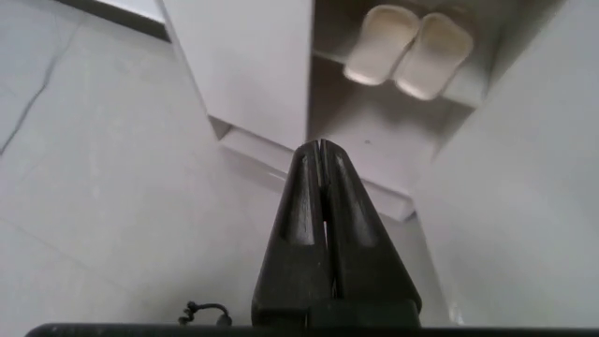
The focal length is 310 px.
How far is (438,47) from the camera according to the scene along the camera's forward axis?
438 millimetres

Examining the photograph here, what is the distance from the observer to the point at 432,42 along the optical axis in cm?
44.0

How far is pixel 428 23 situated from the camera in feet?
1.444

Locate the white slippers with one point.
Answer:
[406,57]

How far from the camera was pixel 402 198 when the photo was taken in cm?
71.7

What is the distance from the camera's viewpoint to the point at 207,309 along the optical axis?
26.21 inches

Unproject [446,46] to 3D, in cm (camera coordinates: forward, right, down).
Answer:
(43.6, 21.6, -17.6)

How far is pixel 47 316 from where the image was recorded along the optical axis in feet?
2.252

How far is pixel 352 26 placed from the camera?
0.500 meters

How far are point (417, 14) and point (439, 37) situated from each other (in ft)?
0.213

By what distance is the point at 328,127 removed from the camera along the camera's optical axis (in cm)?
68.7

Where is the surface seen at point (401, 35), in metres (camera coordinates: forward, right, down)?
(0.460, 0.160, -0.202)
